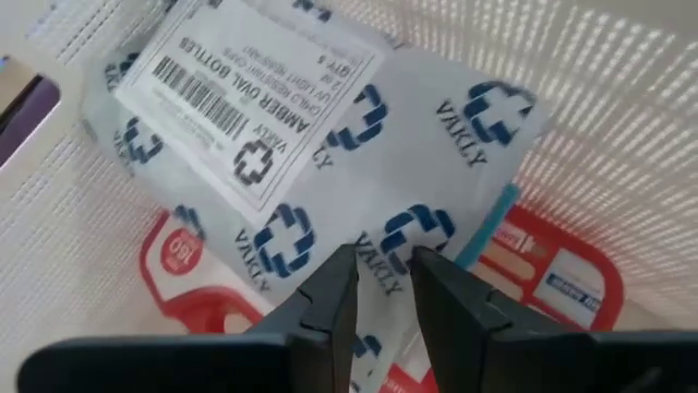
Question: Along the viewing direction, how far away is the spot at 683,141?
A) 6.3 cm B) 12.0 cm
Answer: B

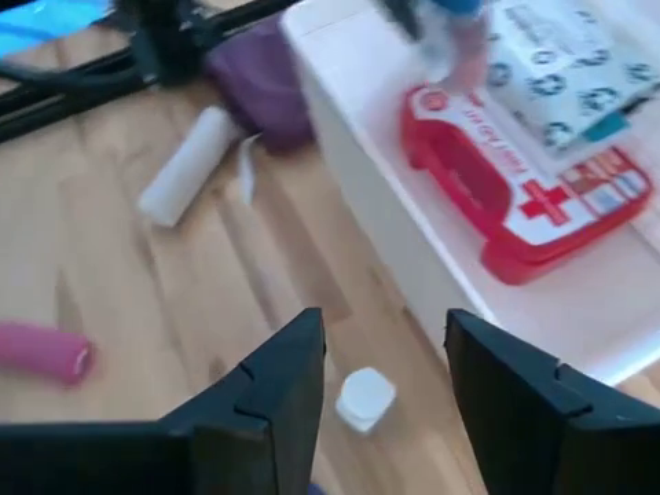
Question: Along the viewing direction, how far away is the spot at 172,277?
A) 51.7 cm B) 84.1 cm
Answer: A

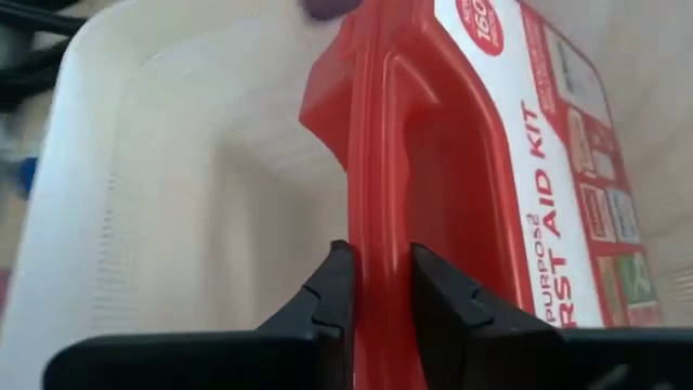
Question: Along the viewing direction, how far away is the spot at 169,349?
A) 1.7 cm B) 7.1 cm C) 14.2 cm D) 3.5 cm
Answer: D

